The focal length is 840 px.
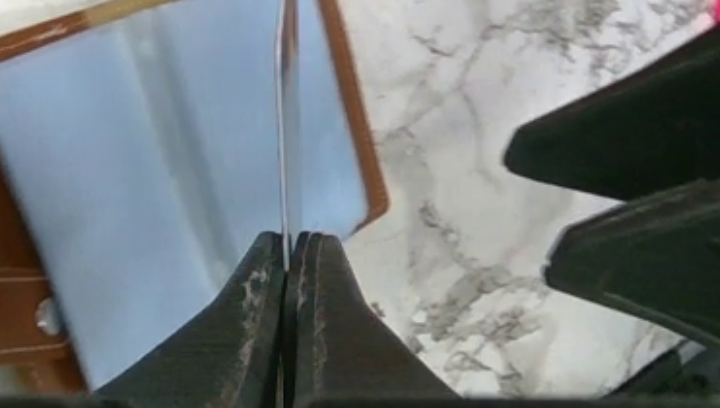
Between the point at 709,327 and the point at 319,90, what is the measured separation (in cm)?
14.8

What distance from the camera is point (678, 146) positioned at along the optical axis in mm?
235

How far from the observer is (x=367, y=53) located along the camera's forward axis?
31.8 centimetres

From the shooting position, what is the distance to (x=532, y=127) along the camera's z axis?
9.14 inches

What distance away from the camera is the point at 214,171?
0.254 m

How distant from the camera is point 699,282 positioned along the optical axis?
0.192m

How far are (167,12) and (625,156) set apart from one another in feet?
0.453

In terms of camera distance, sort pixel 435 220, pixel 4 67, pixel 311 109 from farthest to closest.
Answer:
pixel 435 220 > pixel 311 109 > pixel 4 67

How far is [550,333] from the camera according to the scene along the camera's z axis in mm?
419

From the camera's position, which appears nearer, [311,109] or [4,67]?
[4,67]

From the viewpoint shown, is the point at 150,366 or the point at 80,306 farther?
the point at 80,306

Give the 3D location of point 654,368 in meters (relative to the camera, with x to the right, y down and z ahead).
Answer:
(0.170, 0.094, 0.497)

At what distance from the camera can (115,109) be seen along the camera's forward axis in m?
0.224

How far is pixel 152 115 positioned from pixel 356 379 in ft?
0.559

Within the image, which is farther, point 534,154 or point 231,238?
point 231,238

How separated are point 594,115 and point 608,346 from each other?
262 millimetres

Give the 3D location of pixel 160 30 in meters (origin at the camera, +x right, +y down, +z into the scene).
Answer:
(-0.059, -0.051, 0.242)

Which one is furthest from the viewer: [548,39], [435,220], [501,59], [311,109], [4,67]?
[548,39]

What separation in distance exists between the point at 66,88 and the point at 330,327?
137 mm

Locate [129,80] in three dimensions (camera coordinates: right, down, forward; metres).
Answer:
(-0.064, -0.034, 0.230)

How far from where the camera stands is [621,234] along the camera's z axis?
0.184m

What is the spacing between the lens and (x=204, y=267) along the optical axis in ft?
0.826

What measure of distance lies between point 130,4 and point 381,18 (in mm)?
115
